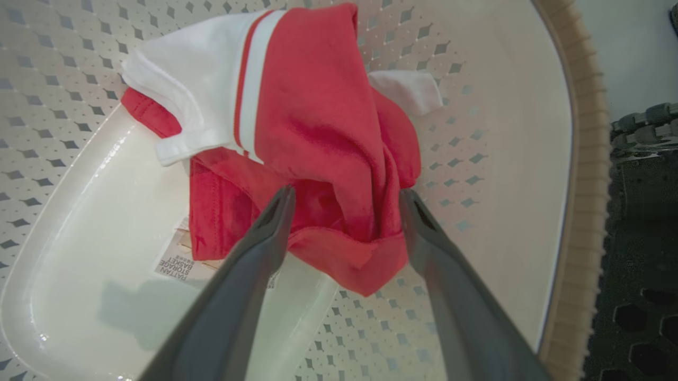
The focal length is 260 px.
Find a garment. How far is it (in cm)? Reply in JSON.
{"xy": [319, 135], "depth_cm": 11.0}
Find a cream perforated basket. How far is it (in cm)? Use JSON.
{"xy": [511, 188], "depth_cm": 11.5}
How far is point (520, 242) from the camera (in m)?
0.103
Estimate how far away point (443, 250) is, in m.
0.074
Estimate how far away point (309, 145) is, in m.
0.110
